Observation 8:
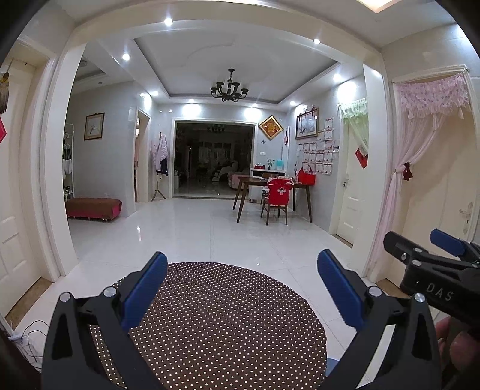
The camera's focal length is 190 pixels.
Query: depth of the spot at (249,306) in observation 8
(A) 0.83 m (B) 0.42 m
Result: B
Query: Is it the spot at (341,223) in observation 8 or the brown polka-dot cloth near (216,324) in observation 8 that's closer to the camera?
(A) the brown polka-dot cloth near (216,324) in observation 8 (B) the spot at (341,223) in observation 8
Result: A
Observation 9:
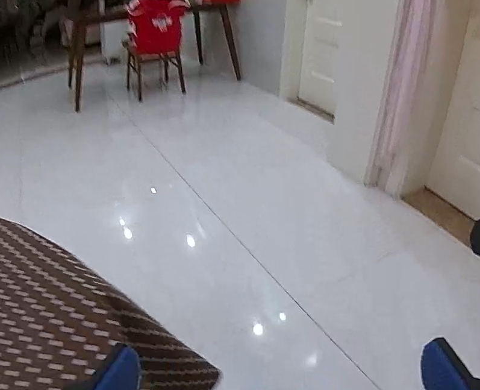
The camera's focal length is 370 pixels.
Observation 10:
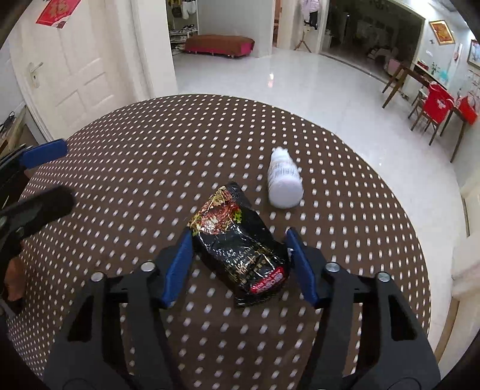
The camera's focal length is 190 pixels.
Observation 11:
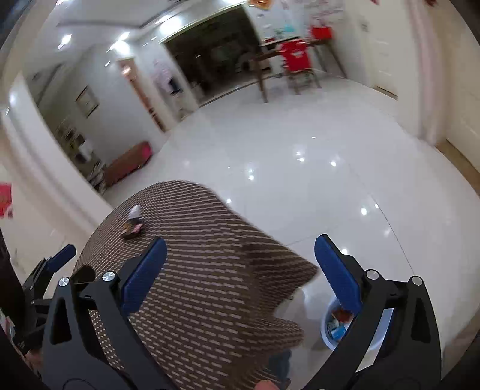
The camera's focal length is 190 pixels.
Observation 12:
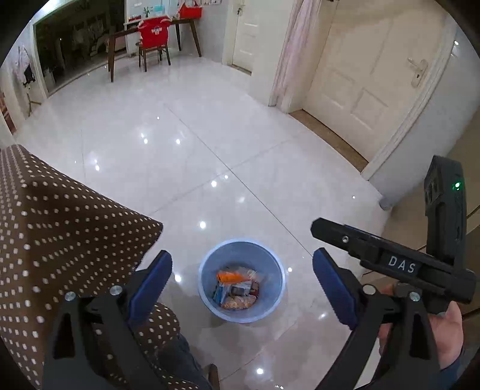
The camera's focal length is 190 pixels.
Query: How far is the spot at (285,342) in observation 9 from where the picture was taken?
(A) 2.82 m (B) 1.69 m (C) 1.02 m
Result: C
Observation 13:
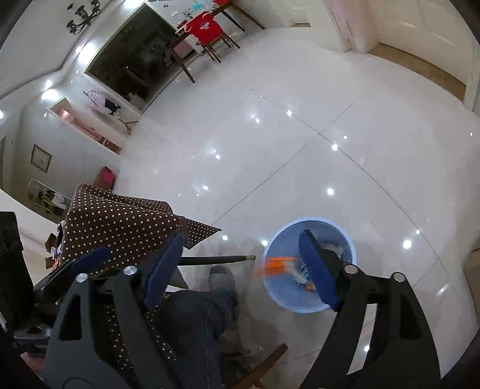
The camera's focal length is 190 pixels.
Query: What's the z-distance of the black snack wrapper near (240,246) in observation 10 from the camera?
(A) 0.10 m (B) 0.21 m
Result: A
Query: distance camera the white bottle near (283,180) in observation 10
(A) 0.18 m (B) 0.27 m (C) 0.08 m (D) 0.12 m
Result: D
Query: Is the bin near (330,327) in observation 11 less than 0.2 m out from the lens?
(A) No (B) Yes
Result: A
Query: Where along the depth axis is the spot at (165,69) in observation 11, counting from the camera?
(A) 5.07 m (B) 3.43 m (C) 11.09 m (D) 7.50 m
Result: B
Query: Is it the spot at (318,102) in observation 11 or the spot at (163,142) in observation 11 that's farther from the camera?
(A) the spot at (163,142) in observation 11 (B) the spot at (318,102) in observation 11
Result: A
